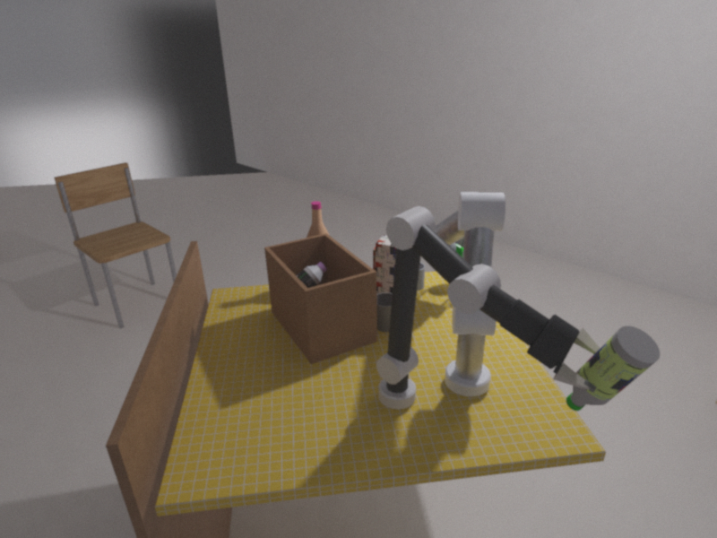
Work out how far point (413, 360) is from the camera's viewpoint. Report lengths in centimeters.
114 centimeters
I'm trying to tell which is farther from the camera, point (375, 407) or the bottle seen at (614, 367).
point (375, 407)
Which is farther from the spot the photo was taken from, point (709, 424) or point (286, 303)?
point (709, 424)
Let me know whether point (112, 484) is farther from the camera than 81 centimeters. Return a boolean.
true
From the camera, how far is point (498, 334) in centimeters?
142 centimeters
Can you tell how far point (484, 315) is from the camera in centimeters?
111 centimeters
